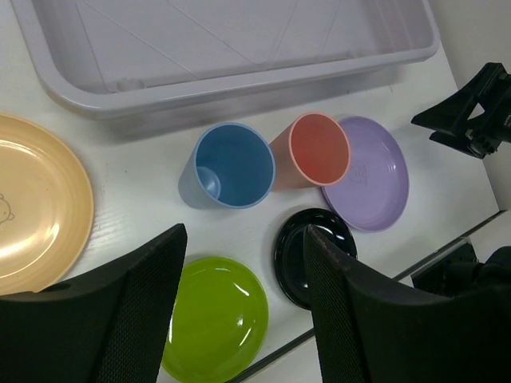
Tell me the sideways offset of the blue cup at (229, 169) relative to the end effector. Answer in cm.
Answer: Left by 2.8 cm
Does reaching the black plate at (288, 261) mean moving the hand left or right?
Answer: Right
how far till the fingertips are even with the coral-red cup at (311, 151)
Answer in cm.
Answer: 21.8 cm
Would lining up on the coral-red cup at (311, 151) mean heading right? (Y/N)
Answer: Y
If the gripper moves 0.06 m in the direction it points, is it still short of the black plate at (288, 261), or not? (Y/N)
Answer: Y
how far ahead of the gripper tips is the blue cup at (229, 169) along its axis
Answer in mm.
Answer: 194 mm
